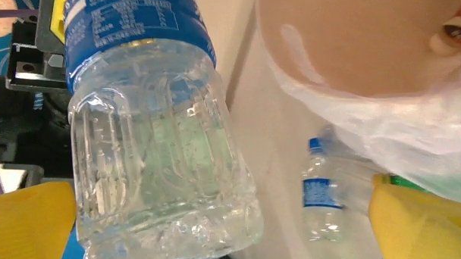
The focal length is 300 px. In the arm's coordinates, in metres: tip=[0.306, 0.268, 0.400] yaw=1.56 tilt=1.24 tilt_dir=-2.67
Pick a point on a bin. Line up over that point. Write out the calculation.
Bin: pixel (356, 0)
Spot straight below the gripper: (222, 197)
Gap right in the image: about -0.026 m (measured in the arm's xy plane; from this camera angle, the point appears right of the landing spot)
Gap up in the image: about 0.247 m
Image right, in the arm's axes = (cos(yaw), sin(yaw)) = (cos(1.56), sin(1.56)) = (0.011, 1.000)
Image up, in the arm's axes = (-sin(yaw), cos(yaw)) = (-1.000, 0.011)
Move = gap right * image right + gap up * image up = -0.026 * (0.011, 1.000) + 0.247 * (-1.000, 0.011) = (-0.247, -0.023) m
Goal = tip + move = (0.306, 0.268) + (-0.247, -0.023) = (0.059, 0.245) m
Length of the move = sqrt((-0.247)^2 + (-0.023)^2) = 0.248 m
Lined up already (within 0.02 m)? 0.248 >= 0.02, so no
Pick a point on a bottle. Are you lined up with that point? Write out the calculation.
Bottle: pixel (152, 121)
Spot straight below the gripper: (222, 197)
Gap right in the image: about -0.001 m
Gap up in the image: about 0.019 m
Image right, in the arm's axes = (cos(yaw), sin(yaw)) = (cos(1.56), sin(1.56)) = (0.011, 1.000)
Image up, in the arm's axes = (-sin(yaw), cos(yaw)) = (-1.000, 0.011)
Move = gap right * image right + gap up * image up = -0.001 * (0.011, 1.000) + 0.019 * (-1.000, 0.011) = (-0.019, -0.001) m
Goal = tip + move = (0.306, 0.268) + (-0.019, -0.001) = (0.287, 0.267) m
Length of the move = sqrt((-0.019)^2 + (-0.001)^2) = 0.019 m
Lined up (within 0.02 m)? 0.019 < 0.02, so yes
